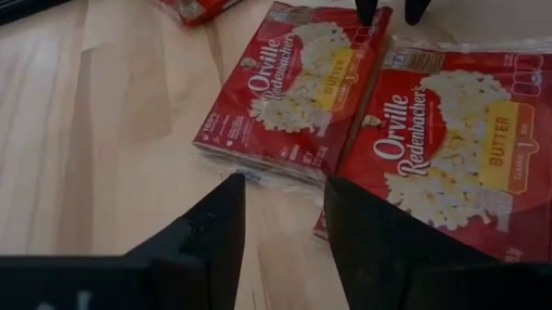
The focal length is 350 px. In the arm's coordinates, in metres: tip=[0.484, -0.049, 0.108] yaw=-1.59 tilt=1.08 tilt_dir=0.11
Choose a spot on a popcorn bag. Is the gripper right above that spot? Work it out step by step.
Popcorn bag: at (285, 107)
Going straight down, the gripper lands at: (324, 288)
Offset right in the picture ≈ -0.010 m
Offset up in the picture ≈ 0.111 m
Picture right, in the arm's axes = (cos(yaw), sin(yaw)) = (cos(-1.59), sin(-1.59)) = (-0.019, -1.000)
Picture up, in the arm's axes = (-sin(yaw), cos(yaw)) = (1.000, -0.019)
Move = offset right × picture right + offset up × picture up = -0.010 × (-0.019, -1.000) + 0.111 × (1.000, -0.019) = (0.111, 0.008) m
Target = tip + move = (0.484, -0.049) + (0.111, 0.008) = (0.595, -0.041) m
Distance to move = √(0.111² + 0.008²) = 0.111 m
Lined up (within 0.02 m)? 0.111 ≥ 0.02, so no
